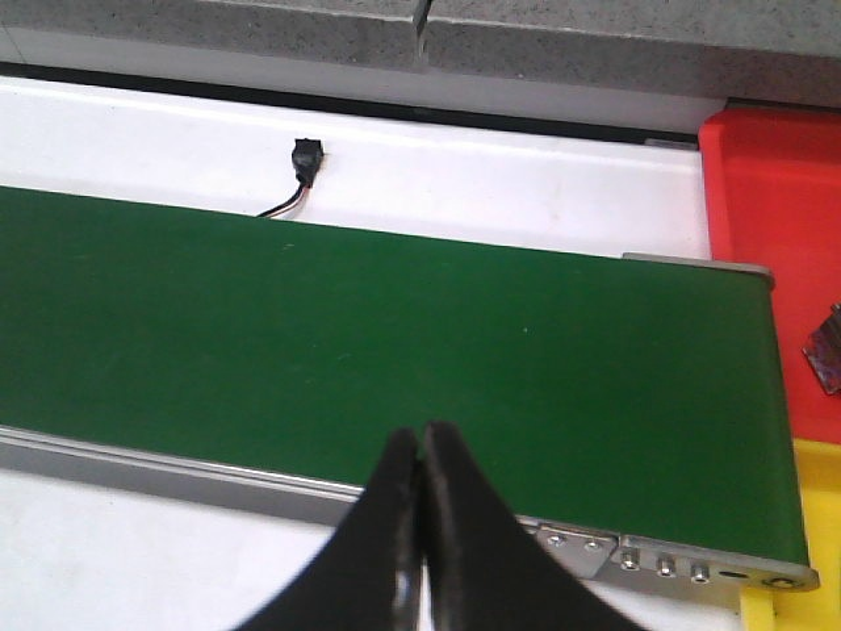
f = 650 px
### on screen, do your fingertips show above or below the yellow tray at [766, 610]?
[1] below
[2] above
2

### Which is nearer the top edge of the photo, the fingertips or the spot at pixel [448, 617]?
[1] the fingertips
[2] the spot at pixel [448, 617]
1

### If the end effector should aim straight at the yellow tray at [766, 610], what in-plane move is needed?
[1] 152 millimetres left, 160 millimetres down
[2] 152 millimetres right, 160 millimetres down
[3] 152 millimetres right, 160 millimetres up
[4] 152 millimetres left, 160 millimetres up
2

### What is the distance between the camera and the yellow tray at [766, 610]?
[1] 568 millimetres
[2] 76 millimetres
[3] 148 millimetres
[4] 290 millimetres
4

